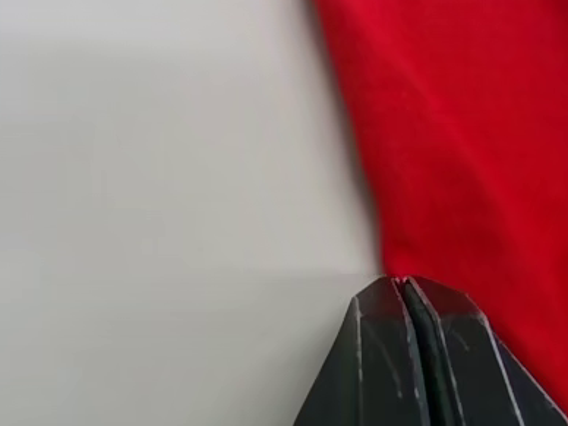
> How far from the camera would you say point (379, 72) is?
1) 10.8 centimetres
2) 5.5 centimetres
1
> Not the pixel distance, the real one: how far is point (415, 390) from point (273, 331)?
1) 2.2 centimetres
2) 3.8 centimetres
2
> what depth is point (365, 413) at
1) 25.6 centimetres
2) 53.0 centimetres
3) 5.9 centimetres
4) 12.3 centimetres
3
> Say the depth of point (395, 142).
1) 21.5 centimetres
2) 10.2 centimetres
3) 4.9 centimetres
2
